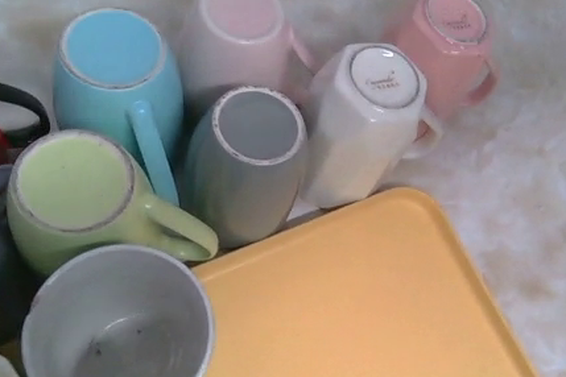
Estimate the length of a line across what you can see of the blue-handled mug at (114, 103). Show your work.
Real size ≈ 7.2 cm
Opposite edges: (55, 100), (182, 108)
Size in pixels = √((182 - 55)² + (108 - 100)²) = 127 px
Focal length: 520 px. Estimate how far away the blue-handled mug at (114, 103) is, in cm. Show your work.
Distance from the camera = focal length × real size / size in pixels = 520 × 7.2 / 127 = 29.5 cm
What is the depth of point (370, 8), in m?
0.486
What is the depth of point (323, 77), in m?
0.323
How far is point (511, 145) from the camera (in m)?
0.468
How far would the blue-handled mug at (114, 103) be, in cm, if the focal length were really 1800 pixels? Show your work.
Distance from the camera = focal length × real size / size in pixels = 1800 × 7.2 / 127 = 102.0 cm
